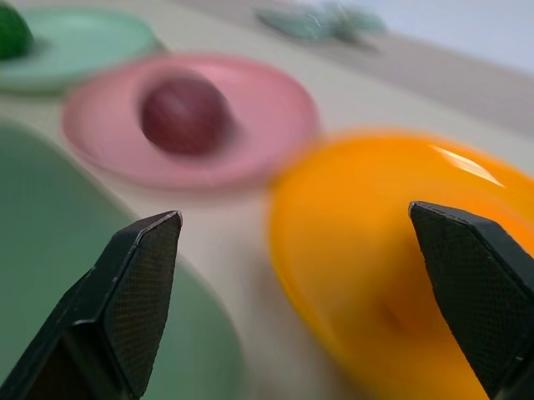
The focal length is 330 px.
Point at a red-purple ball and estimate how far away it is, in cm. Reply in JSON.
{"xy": [184, 112], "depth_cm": 23.0}
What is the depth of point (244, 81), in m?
0.331
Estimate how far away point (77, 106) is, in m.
0.268
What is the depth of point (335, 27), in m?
0.500
